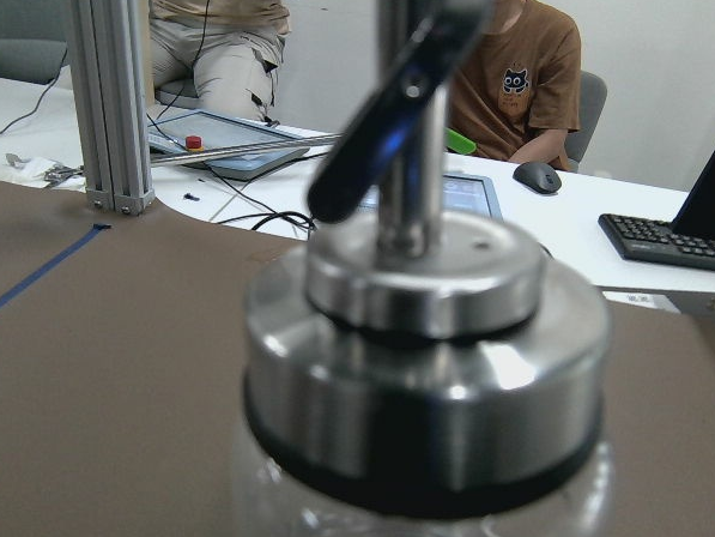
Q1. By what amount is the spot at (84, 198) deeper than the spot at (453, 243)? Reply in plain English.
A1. About 0.422 m further away.

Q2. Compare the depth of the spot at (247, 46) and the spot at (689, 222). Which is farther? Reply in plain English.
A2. It would be the spot at (247, 46).

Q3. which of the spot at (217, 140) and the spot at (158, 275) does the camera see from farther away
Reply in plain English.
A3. The more distant is the spot at (217, 140).

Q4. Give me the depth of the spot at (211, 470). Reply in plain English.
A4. That's 0.343 m.

